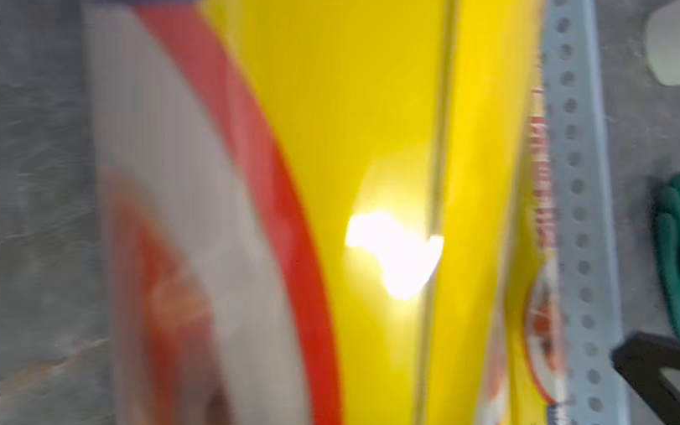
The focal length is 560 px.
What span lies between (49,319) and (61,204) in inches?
1.83

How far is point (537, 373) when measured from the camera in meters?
0.29

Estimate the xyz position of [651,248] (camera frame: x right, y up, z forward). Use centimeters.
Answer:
(27.1, -2.9, 54.1)

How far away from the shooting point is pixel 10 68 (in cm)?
22.1

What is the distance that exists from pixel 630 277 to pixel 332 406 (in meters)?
0.52

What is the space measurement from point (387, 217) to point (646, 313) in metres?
0.55

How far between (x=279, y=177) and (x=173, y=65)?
13 millimetres

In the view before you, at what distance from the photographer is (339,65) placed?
0.05m

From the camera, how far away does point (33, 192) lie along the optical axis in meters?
0.23

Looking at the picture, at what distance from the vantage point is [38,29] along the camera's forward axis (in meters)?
0.23

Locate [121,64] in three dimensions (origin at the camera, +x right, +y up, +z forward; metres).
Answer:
(-0.020, 0.013, 0.050)

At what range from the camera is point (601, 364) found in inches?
13.45

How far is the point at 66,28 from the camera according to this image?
0.24m

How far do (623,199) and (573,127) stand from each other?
0.20m

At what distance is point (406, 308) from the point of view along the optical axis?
0.05 meters

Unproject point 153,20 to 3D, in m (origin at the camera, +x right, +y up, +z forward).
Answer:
(-0.017, 0.016, 0.048)

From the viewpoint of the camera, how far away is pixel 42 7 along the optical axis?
230 millimetres
